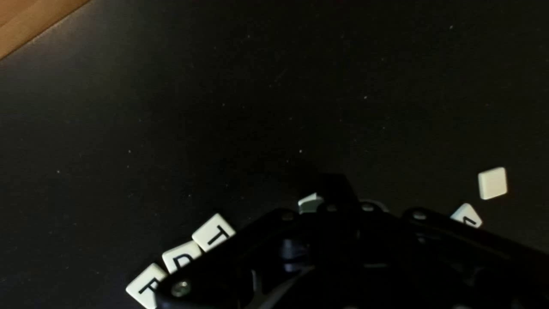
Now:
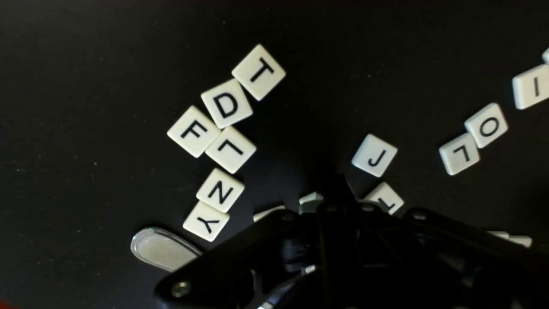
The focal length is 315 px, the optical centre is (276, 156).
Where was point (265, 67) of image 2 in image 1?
[222, 230]
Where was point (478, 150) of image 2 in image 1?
hidden
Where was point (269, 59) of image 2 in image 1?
[225, 224]
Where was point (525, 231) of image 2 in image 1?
out of view
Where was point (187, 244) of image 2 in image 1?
out of view
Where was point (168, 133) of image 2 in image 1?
[127, 287]
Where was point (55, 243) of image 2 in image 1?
out of view
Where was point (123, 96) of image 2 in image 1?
[90, 254]
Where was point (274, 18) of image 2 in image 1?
[232, 192]
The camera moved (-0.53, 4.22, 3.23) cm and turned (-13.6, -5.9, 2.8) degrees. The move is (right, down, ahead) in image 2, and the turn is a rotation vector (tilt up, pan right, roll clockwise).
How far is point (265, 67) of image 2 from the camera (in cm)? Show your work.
Same point in image 1: (222, 230)
Lens distortion: small
Corrected for the turn = (222, 230) rotated by (13.6, 5.9, -2.8) degrees = (258, 155)
Parallax in y = 155 - 67 = 88 px
Pixels from centre = 155 - 156 = -1 px
Depth = (focal length * move down - pixels from centre * move ahead) / parallax = (315 * 4.22 - (-1) * 3.23) / 88 = (1329.3 - (-3.23)) / 88 = 1332.53 / 88 = 15.1 cm
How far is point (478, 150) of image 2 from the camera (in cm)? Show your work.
Same point in image 1: hidden, so can't triangulate
Estimated depth ≈ 18.4 cm
